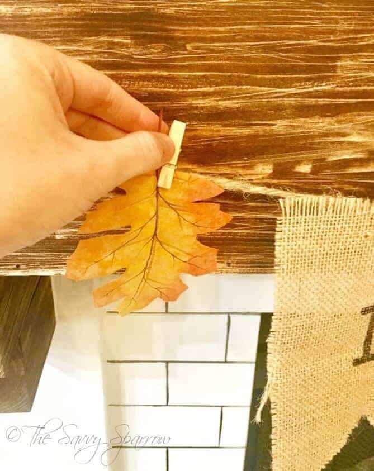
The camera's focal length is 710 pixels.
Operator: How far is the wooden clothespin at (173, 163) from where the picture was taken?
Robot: 360 mm
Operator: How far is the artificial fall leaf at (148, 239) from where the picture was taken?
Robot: 378 mm
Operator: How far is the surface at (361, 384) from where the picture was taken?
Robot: 439 mm
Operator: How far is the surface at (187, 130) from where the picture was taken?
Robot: 354 mm
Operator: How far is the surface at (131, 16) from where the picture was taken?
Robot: 329 mm
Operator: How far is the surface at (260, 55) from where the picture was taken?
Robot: 339 mm
